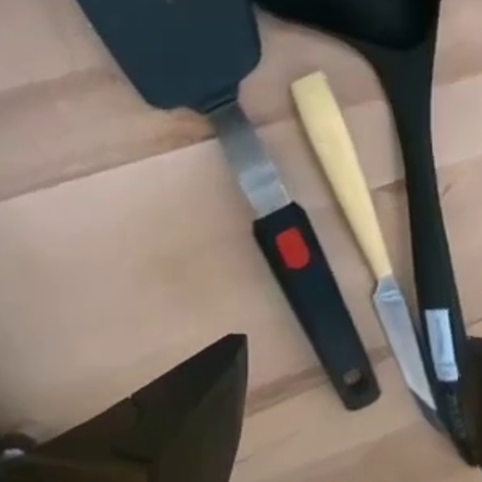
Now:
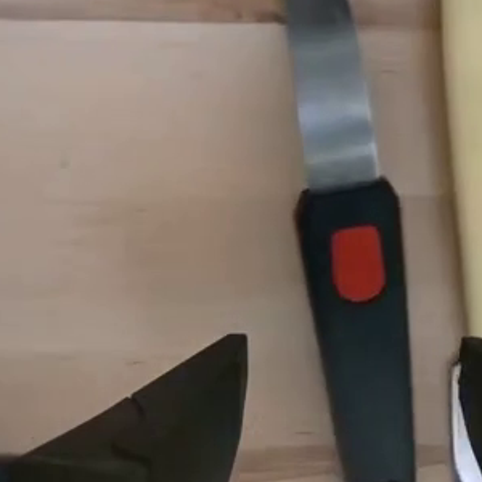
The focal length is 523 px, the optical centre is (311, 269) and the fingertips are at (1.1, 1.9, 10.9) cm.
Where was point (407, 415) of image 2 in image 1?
[354, 332]
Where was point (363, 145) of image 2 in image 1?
[277, 187]
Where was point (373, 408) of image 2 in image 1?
[331, 329]
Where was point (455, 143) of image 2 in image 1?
[326, 172]
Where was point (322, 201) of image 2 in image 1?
[264, 222]
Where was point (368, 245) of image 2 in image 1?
[295, 237]
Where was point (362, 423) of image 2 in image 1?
[328, 339]
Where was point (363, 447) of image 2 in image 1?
[334, 354]
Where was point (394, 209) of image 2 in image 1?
[303, 215]
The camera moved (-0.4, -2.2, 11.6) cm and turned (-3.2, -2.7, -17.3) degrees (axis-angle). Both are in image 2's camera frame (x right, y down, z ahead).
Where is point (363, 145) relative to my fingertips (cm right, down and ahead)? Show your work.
Match in image 1: (277, 187)
Lens distortion: small, but the shift is too small to rely on once the turn is undone
Depth by eye: about 13.9 cm
Right of the camera = (x - centre x) * depth / focal length = (363 - 311) * 13.9 / 523 = 1.4 cm
Down from the camera = (y - centre y) * depth / focal length = (145 - 269) * 13.9 / 523 = -3.3 cm
From the fingertips = (right, down, depth) - fingertips = (1.4, -3.3, 13.9) - (1.1, 1.9, 10.9) = (0.3, -5.2, 3.0) cm
Between the fingers? no
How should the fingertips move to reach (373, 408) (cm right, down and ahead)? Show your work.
Match in image 1: (331, 329)
Lens distortion: small
With the camera's turn undone = (331, 329) rotated by (3.2, 2.7, 17.3) degrees = (341, 307)
Parallax in y = 307 - 408 = -101 px
Pixels from centre = 307 - 269 = 38 px
Depth = (focal length * move down - pixels from centre * move ahead) / parallax = (523 * (-2.2) - 38 * 11.6) / (-101) = (-1150.6 - 440.8) / (-101) = -1591.4 / (-101) = 15.8 cm
Right of the camera = (x - centre x) * depth / focal length = (373 - 311) * 15.8 / 523 = 1.9 cm
Down from the camera = (y - centre y) * depth / focal length = (408 - 269) * 15.8 / 523 = 4.2 cm
From the fingertips = (right, down, depth) - fingertips = (1.9, 4.2, 15.8) - (1.1, 1.9, 10.9) = (0.8, 2.3, 4.9) cm
Between the fingers? no
